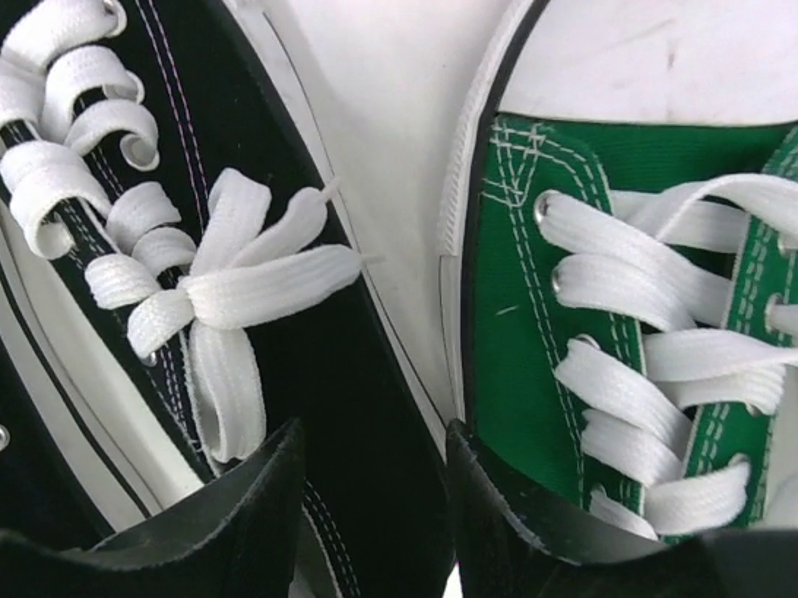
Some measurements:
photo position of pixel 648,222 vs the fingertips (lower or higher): higher
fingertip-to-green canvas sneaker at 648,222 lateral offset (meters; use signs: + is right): 0.058
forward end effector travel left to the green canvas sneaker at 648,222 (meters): 0.017
